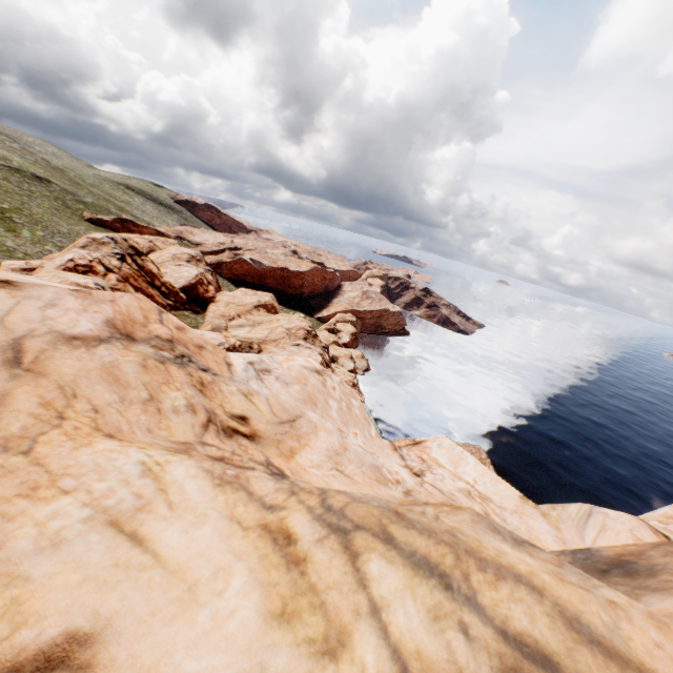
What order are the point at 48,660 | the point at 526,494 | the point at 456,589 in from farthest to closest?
the point at 526,494 → the point at 456,589 → the point at 48,660

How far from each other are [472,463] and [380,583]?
12.4m

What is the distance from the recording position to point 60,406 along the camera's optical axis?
19.5ft

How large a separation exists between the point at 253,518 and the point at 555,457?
2447 inches

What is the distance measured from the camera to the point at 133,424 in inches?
263

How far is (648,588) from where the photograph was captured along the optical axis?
4.99 m

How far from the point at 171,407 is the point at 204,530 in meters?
3.62

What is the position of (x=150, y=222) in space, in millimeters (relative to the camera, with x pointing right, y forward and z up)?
(-43780, 79375, 26913)

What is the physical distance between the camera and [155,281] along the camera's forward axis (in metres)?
45.7

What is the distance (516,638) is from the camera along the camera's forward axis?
3.86 meters

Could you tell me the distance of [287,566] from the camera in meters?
4.60

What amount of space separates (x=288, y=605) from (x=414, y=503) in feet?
10.1

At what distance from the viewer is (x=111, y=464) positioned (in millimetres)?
5406

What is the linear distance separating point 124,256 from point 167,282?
695 cm

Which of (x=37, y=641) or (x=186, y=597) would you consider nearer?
(x=37, y=641)

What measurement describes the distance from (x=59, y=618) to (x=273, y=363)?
34.5ft

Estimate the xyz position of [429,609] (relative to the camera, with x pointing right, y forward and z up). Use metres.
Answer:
(1.14, 4.14, -3.35)

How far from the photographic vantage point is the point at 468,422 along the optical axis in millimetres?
56750

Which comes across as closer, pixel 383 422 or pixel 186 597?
pixel 186 597

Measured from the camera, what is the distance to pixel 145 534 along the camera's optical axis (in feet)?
14.8

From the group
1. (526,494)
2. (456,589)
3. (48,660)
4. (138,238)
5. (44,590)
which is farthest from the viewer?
(138,238)

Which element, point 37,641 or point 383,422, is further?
point 383,422

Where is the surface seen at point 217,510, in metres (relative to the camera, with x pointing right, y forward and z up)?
(-1.88, 5.29, -2.74)
